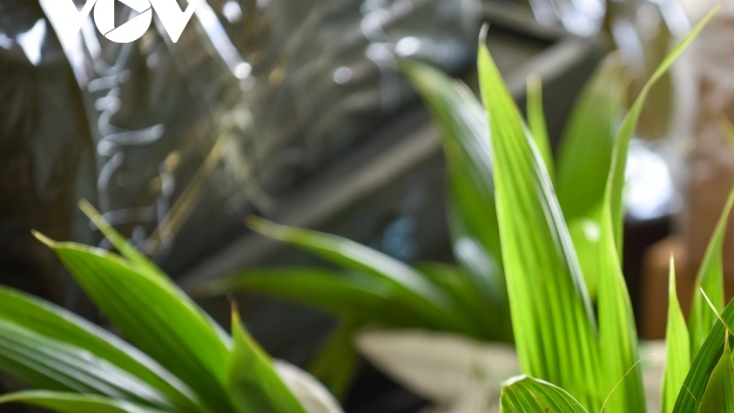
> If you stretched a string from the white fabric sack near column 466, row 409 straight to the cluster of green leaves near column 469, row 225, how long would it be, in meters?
0.177 meters
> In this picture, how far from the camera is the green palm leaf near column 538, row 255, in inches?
36.2 inches
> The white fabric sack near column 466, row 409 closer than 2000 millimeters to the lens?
Yes
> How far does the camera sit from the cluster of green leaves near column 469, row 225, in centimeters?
131.6 centimeters
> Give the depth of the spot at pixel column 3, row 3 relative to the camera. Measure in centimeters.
101.4 centimeters
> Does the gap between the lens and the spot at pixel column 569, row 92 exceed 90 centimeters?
Yes
